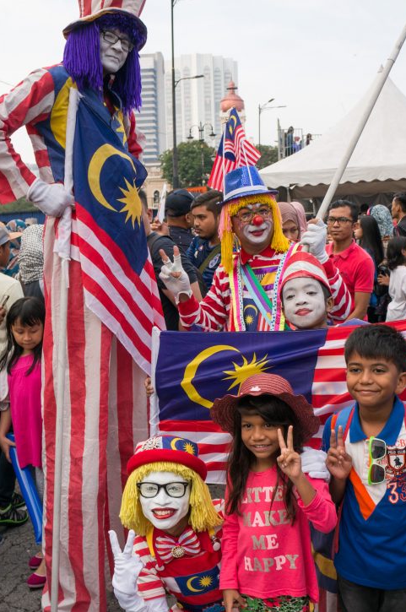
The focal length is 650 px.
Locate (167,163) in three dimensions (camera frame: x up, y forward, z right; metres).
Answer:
(12.38, 58.09, -3.08)

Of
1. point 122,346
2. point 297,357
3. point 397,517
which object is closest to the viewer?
point 397,517

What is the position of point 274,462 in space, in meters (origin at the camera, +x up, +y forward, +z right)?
(-0.58, 2.40, 0.27)

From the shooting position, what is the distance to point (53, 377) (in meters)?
3.18

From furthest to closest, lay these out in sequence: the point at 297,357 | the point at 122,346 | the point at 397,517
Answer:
1. the point at 122,346
2. the point at 297,357
3. the point at 397,517

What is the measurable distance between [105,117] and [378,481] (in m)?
2.16

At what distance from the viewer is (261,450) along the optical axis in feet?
7.67

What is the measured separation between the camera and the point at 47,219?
10.5 ft

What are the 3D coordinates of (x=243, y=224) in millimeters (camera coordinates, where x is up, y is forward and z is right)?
(392, 3214, 198)

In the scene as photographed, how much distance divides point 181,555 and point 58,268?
58.3 inches

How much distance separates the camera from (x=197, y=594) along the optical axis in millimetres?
2424

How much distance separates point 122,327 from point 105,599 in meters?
1.34

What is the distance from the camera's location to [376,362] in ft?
7.34

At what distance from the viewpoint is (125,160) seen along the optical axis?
3.30 meters

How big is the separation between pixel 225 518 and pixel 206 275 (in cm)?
317

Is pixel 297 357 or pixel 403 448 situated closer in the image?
pixel 403 448

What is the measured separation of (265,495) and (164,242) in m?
2.26

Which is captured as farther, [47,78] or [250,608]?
[47,78]

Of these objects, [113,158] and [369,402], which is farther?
[113,158]

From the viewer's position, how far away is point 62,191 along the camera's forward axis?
3076mm

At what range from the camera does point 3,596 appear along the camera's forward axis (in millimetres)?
3536

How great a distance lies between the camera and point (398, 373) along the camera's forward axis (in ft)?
7.47

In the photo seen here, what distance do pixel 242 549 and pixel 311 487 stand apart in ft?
1.21
